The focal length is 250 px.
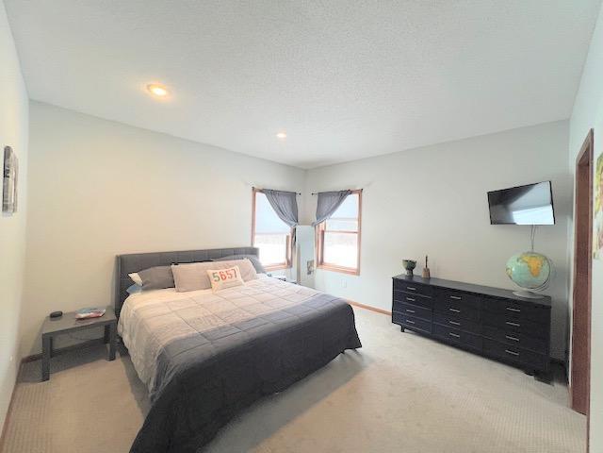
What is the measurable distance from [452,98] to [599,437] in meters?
2.38

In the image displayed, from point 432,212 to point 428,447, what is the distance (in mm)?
2727

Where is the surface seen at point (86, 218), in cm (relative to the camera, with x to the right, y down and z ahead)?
(-242, -9, 279)

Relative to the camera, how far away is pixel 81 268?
2.77 metres

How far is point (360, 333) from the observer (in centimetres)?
333

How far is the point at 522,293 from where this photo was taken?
2.71m

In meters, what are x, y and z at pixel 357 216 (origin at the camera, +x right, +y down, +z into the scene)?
(1.01, -0.18, 4.48)

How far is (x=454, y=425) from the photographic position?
1831 mm

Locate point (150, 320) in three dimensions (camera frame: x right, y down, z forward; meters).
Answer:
(-1.31, 0.81, 2.14)

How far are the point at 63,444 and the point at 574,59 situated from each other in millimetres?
4246

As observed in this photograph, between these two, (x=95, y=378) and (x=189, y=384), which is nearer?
(x=189, y=384)

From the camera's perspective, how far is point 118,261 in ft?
9.68

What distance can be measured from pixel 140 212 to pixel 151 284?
0.94 meters

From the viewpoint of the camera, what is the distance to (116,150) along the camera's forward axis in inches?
117

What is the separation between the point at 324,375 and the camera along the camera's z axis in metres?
2.43

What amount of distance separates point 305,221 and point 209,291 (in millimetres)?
2668

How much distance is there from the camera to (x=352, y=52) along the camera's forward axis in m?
1.68

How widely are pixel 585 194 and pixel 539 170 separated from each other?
0.89 m

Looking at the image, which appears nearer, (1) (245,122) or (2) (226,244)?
(1) (245,122)

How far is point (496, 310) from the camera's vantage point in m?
2.66

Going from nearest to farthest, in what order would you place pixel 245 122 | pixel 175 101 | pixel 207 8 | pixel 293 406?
pixel 207 8
pixel 293 406
pixel 175 101
pixel 245 122

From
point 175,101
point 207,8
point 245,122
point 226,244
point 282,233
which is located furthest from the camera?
point 282,233

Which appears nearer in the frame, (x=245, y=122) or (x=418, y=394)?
(x=418, y=394)
